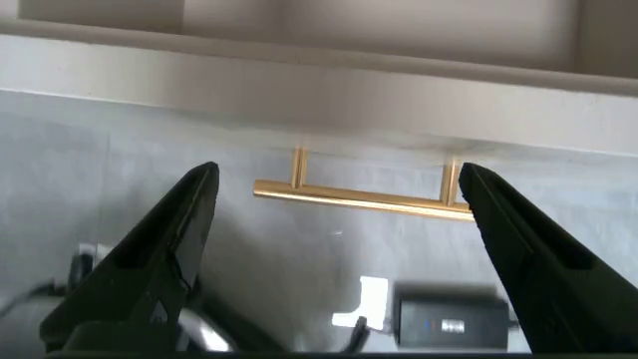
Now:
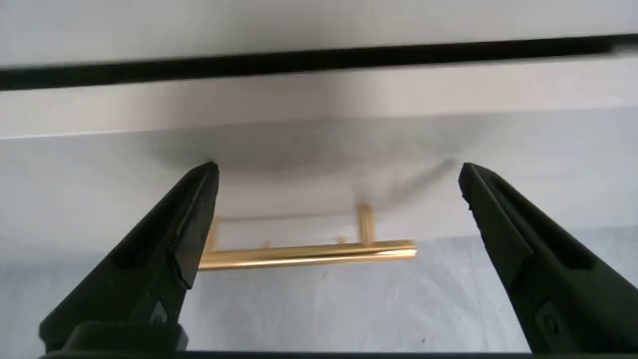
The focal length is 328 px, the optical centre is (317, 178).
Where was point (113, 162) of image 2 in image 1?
out of view
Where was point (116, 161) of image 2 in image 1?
out of view
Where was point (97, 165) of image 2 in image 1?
out of view
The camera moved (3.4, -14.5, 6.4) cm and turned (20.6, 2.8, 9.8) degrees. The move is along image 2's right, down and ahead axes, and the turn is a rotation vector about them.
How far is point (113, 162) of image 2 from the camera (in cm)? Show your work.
In image 1: out of view, so can't triangulate
Depth by eye ≈ 12.5 cm
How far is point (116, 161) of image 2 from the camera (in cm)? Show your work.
In image 1: out of view, so can't triangulate
Depth by eye ≈ 12.5 cm
